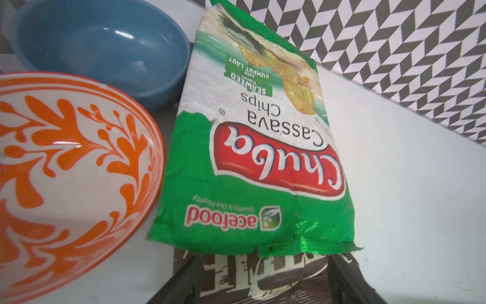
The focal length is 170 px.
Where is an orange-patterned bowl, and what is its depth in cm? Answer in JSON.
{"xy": [65, 171], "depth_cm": 13.2}
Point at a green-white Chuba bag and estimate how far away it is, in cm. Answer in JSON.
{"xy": [250, 163], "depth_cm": 13.7}
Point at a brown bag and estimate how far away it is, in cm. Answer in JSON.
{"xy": [263, 274], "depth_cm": 13.1}
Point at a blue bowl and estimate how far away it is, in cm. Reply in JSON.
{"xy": [100, 47], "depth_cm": 18.9}
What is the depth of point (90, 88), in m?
0.13
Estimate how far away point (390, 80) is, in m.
0.34
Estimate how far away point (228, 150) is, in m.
0.13
